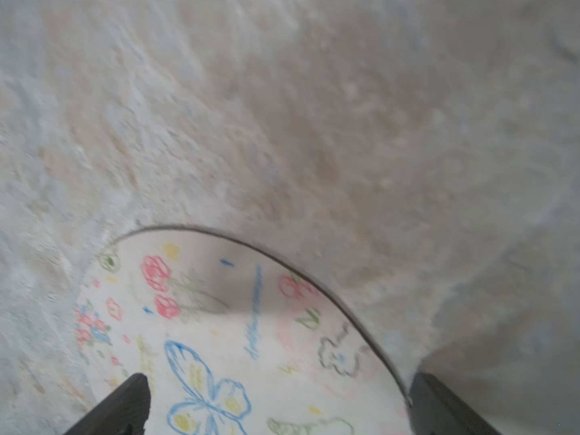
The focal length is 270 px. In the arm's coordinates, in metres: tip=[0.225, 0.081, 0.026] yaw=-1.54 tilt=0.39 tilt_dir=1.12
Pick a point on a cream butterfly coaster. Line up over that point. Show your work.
Cream butterfly coaster: at (271, 381)
Spot straight below the gripper: (296, 350)
Gap right in the picture: about -0.012 m
Gap up in the picture: about -0.019 m
Picture right, in the arm's axes = (cos(yaw), sin(yaw)) = (cos(-1.54), sin(-1.54)) = (0.031, -1.000)
Picture up, in the arm's axes = (-sin(yaw), cos(yaw)) = (1.000, 0.031)
Move = gap right * picture right + gap up * picture up = -0.012 * (0.031, -1.000) + (-0.019) * (1.000, 0.031) = (-0.019, 0.011) m
Target = tip + move = (0.225, 0.081) + (-0.019, 0.011) = (0.206, 0.092) m
Distance to move = sqrt((-0.019)^2 + 0.011^2) = 0.022 m
Lined up already (within 0.02 m)? 0.022 >= 0.02, so no
